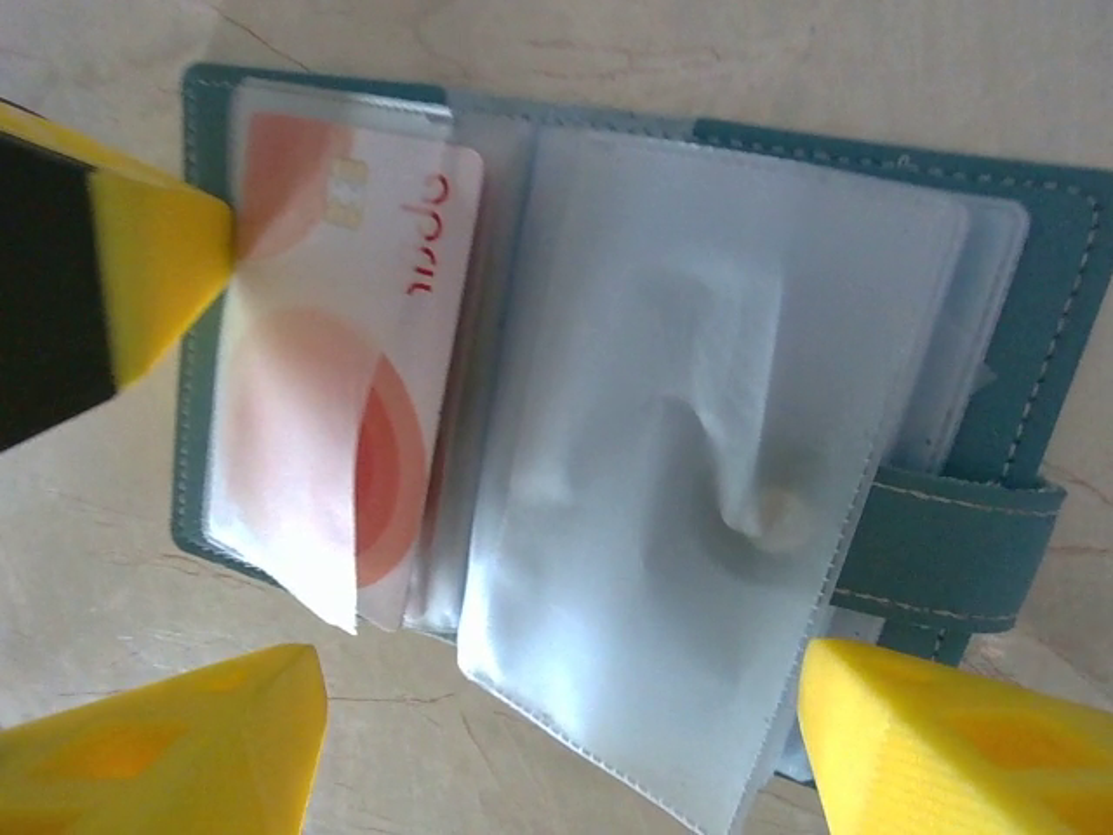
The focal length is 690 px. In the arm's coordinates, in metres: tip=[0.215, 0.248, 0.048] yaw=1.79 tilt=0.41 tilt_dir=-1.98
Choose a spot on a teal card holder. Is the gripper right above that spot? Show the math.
Teal card holder: pixel (1026, 261)
Going straight down, the gripper lands at: (601, 605)
Offset right in the picture: about 0.056 m
Offset up in the picture: about 0.055 m
Picture right, in the arm's axes = (cos(yaw), sin(yaw)) = (cos(1.79), sin(1.79)) = (-0.217, 0.976)
Picture up, in the arm's axes = (-sin(yaw), cos(yaw)) = (-0.976, -0.217)
Move = offset right * picture right + offset up * picture up = 0.056 * (-0.217, 0.976) + 0.055 * (-0.976, -0.217) = (-0.066, 0.043) m
New position = tip + move = (0.215, 0.248) + (-0.066, 0.043) = (0.149, 0.291) m
Distance to move = sqrt((-0.066)^2 + 0.043^2) = 0.079 m
Lined up (within 0.02 m)? 0.079 >= 0.02, so no
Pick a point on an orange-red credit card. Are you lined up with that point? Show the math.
Orange-red credit card: pixel (331, 400)
Going straight down, the gripper lands at: (601, 605)
Offset right in the picture: about -0.051 m
Offset up in the picture: about 0.032 m
Picture right, in the arm's axes = (cos(yaw), sin(yaw)) = (cos(1.79), sin(1.79)) = (-0.217, 0.976)
Picture up, in the arm's axes = (-sin(yaw), cos(yaw)) = (-0.976, -0.217)
Move = offset right * picture right + offset up * picture up = -0.051 * (-0.217, 0.976) + 0.032 * (-0.976, -0.217) = (-0.020, -0.057) m
New position = tip + move = (0.215, 0.248) + (-0.020, -0.057) = (0.195, 0.191) m
Distance to move = sqrt((-0.020)^2 + (-0.057)^2) = 0.060 m
Lined up (within 0.02 m)? 0.060 >= 0.02, so no
